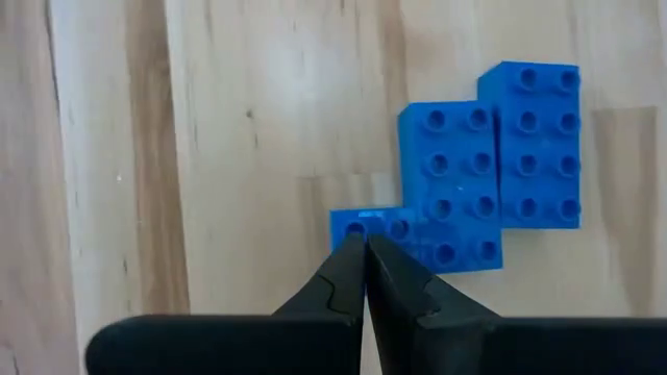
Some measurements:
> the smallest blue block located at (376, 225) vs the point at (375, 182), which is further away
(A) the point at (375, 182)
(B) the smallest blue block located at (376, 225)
(A)
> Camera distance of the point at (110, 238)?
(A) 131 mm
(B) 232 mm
(A)
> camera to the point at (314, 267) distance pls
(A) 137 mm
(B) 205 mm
(A)
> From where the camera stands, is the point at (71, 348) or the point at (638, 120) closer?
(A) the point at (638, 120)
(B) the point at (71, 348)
(B)
